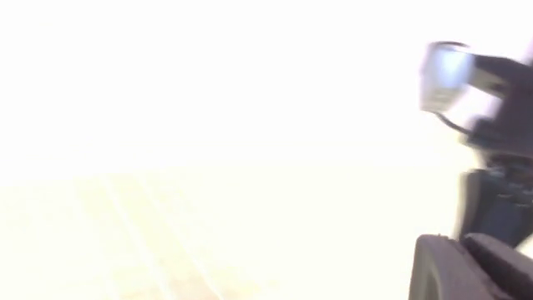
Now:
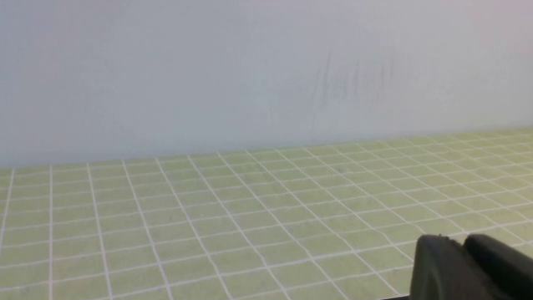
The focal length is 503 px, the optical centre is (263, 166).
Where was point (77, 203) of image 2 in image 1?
out of view
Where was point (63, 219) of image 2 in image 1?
out of view
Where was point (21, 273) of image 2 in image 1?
out of view
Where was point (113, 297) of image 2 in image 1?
out of view
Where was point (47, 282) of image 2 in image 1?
out of view
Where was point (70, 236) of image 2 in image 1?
out of view
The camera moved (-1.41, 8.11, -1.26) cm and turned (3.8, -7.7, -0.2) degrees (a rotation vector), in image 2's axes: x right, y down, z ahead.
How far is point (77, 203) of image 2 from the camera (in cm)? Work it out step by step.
Same point in image 1: out of view, so can't triangulate
Depth ≈ 60.1 cm
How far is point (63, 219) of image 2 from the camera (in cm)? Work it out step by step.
Same point in image 1: out of view, so can't triangulate
Depth ≈ 56.2 cm
